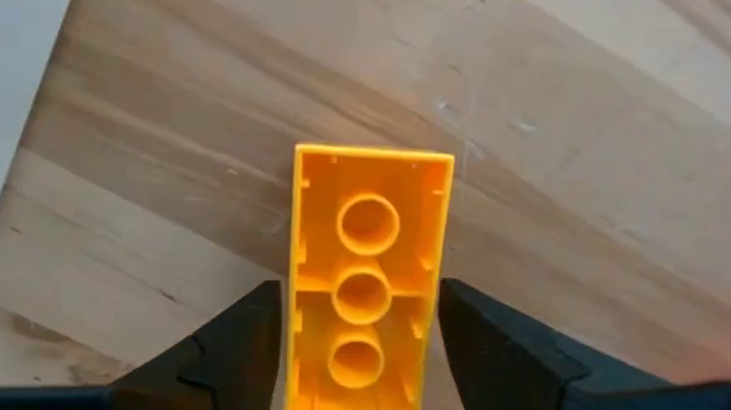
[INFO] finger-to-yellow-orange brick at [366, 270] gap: 21 millimeters
